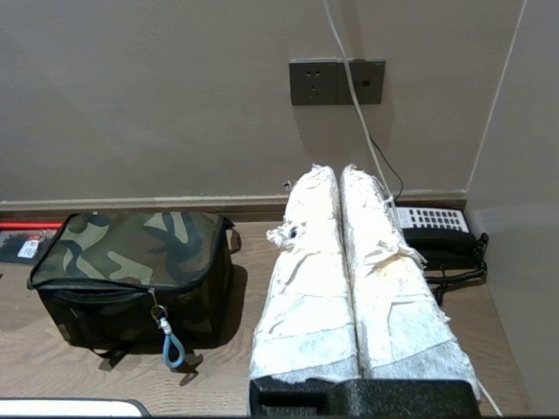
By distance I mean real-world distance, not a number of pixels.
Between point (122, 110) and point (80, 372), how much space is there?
1.676 feet

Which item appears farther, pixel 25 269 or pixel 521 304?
pixel 25 269

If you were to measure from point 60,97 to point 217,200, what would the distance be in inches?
15.11

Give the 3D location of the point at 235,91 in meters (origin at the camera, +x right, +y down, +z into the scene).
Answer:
(-0.083, -0.227, 0.803)

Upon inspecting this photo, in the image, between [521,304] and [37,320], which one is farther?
[37,320]

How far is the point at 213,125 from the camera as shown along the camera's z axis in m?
0.86

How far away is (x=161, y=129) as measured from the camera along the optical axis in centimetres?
87.5

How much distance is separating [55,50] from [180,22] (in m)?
0.24

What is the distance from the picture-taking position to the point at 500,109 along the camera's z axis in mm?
773

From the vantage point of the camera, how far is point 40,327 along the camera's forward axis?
876mm

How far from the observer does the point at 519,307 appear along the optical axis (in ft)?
2.36

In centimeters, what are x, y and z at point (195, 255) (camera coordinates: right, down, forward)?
(-14.8, 8.2, 75.0)

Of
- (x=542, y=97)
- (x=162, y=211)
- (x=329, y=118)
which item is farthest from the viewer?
(x=162, y=211)

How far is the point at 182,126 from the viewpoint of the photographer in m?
0.86

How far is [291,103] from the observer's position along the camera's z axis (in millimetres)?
815

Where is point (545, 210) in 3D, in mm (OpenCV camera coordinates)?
(419, 2, 626)

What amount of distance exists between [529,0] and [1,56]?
928 mm

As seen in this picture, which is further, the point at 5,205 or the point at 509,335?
the point at 5,205

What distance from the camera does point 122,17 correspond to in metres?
0.72

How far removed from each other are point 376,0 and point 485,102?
12.05 inches

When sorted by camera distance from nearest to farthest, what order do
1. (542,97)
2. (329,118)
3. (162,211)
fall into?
(542,97)
(329,118)
(162,211)

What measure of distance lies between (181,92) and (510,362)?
0.80 meters

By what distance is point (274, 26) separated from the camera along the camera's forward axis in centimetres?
71.3
